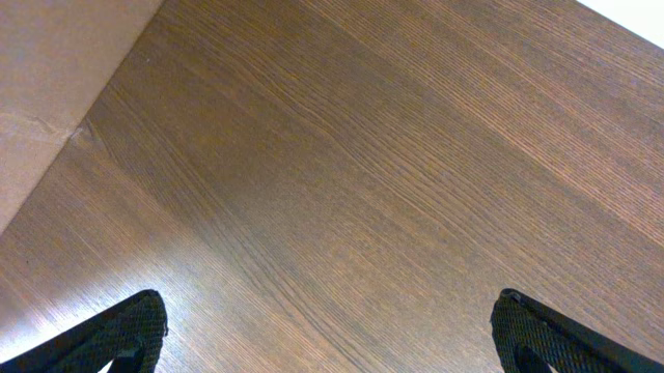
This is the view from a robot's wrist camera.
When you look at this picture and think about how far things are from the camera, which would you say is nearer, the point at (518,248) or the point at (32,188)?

the point at (518,248)

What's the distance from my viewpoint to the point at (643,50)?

about 31.7 centimetres

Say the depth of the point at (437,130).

about 34.6 centimetres

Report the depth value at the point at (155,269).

about 39.1 centimetres

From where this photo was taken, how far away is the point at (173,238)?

about 39.0 centimetres

